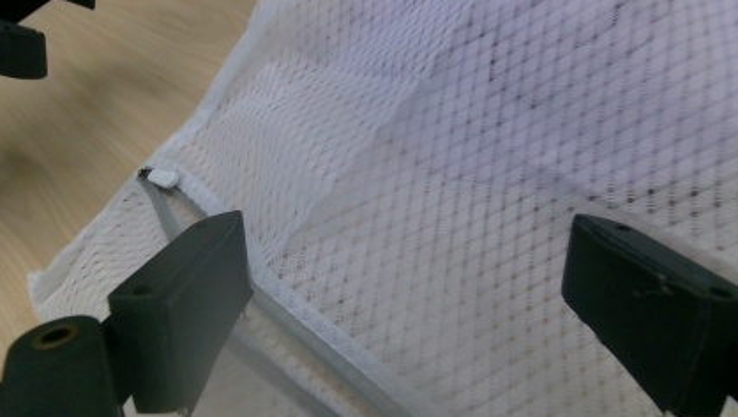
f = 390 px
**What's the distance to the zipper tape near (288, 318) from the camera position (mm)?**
It's 160 millimeters away.

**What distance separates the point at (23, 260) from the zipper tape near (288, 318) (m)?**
That's roughly 0.178 meters.

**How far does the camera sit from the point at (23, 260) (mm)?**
It's about 222 millimeters away.

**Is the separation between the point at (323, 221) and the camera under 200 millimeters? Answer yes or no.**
yes

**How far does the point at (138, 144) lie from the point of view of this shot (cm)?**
Roughly 25.0 centimeters from the viewpoint.

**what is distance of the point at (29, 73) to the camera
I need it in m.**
Maybe 0.229 meters.

